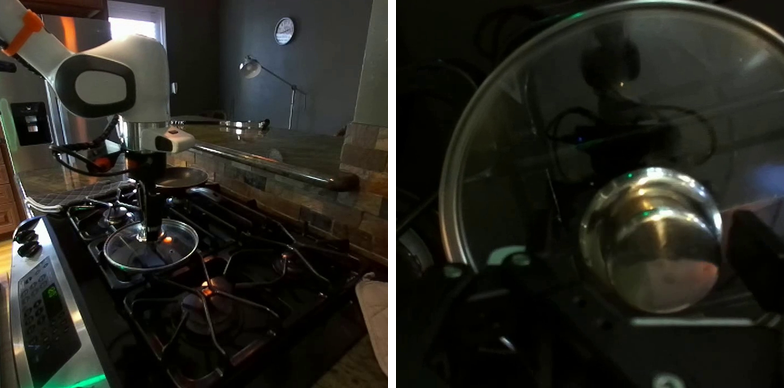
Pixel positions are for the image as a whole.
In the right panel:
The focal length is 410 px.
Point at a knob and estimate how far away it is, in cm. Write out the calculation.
Location: (661, 259)
Opposite edges: (601, 188), (712, 288)
Apparent span = sqrt((712 - 601)^2 + (288 - 188)^2) = 149 px
True span: about 5.7 cm
Depth = focal length * true span / apparent span = 410 * 5.7 / 149 = 15.7 cm
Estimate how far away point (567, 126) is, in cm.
19.6
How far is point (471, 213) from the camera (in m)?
0.205
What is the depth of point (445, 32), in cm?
23.1
